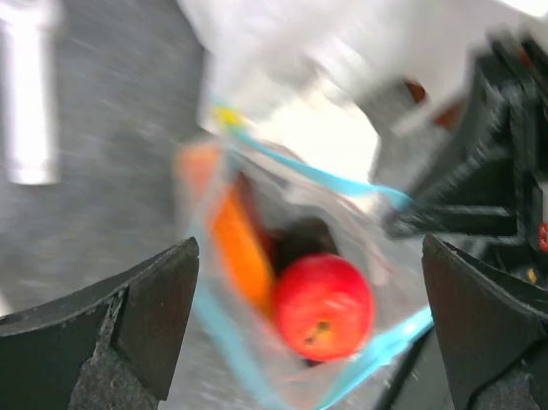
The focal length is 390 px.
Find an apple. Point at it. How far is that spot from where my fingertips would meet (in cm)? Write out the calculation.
Where the fingertips would meet: at (309, 246), depth ≈ 14.9 cm
Apple: at (323, 297), depth ≈ 28.0 cm
Ahead = object depth - fingertip depth = 28.0 - 14.9 = 13.1 cm
Right of the fingertips ≈ 0.9 cm
Down from the fingertips ≈ 5.4 cm
Straight-line distance = √(ahead² + right² + down²) = √(13.1² + 0.9² + 5.4²) = 14.2 cm
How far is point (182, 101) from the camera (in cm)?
44.3
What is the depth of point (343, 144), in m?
0.498
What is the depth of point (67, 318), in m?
0.076
